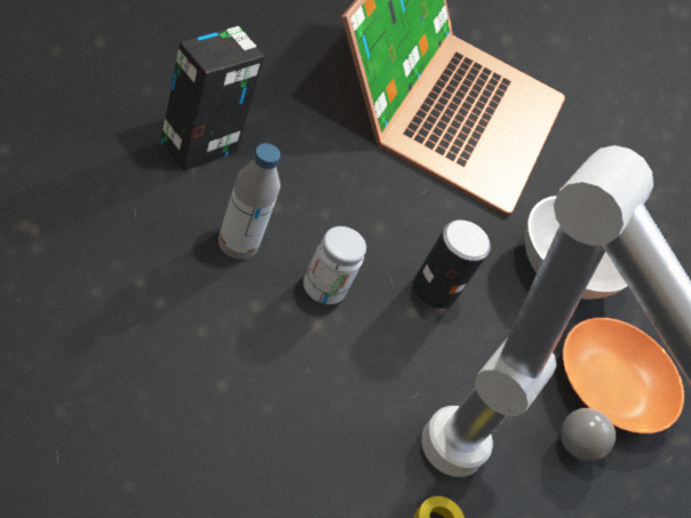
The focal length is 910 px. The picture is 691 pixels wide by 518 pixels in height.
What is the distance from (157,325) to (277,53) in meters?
0.577

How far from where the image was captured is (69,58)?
134.3 centimetres

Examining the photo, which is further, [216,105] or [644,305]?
[216,105]

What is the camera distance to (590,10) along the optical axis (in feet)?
6.080

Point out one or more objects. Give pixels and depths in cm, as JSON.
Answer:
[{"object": "jar", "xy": [334, 264], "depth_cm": 114.4}, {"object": "bottle", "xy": [251, 204], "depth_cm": 112.6}, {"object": "box", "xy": [211, 96], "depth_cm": 118.1}]

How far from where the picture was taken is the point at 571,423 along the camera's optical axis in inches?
45.33

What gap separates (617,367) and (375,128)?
0.501m

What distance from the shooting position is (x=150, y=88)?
1356 mm

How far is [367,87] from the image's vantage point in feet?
4.476

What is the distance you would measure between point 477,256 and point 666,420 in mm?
343

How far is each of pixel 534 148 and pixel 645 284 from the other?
0.740 meters

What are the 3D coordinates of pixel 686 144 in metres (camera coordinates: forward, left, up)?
(1.671, -0.619, 0.207)

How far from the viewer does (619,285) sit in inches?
52.54

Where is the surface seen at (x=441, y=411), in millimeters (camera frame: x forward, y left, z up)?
(1120, -118, -188)

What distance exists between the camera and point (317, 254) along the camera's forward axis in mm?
1159

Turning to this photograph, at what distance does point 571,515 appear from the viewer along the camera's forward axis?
3.695 feet
